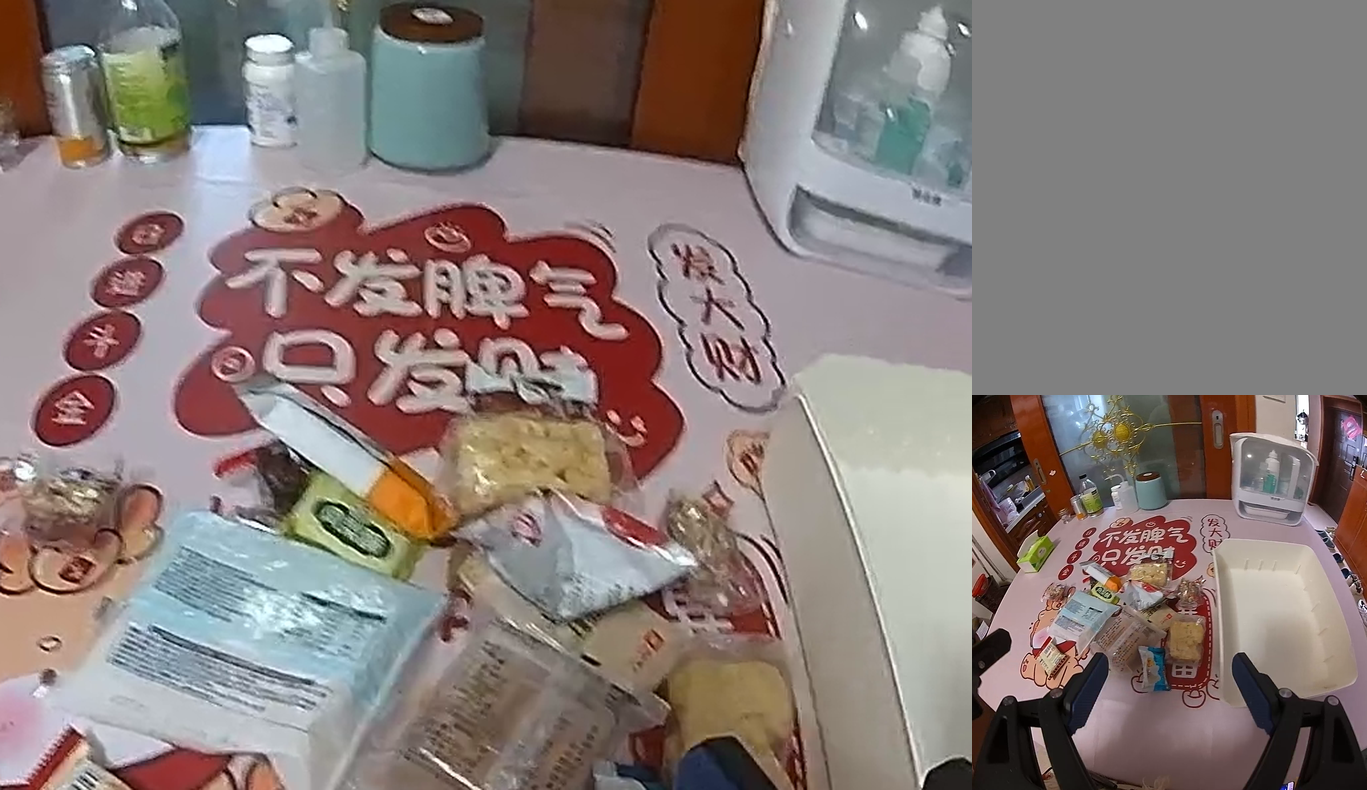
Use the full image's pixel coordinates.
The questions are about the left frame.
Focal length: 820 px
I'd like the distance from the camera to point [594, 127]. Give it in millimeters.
Estimated at 818 mm.
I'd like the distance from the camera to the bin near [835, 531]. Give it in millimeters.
Estimated at 377 mm.
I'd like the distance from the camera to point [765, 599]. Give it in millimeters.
Estimated at 426 mm.
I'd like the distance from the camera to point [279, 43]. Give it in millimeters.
Estimated at 659 mm.
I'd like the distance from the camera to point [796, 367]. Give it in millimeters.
Estimated at 577 mm.
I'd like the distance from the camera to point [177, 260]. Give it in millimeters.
Estimated at 579 mm.
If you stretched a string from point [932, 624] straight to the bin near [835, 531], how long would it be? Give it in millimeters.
I get 126 mm.
